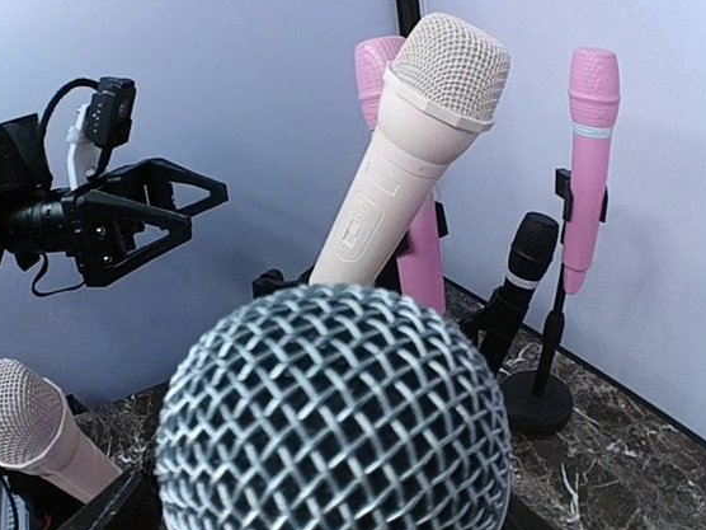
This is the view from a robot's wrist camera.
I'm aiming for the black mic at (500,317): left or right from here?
right

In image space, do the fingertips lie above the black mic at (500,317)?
no

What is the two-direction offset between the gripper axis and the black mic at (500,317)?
right: 206 millimeters / down: 135 millimeters

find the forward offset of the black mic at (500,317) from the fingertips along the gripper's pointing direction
298 millimeters

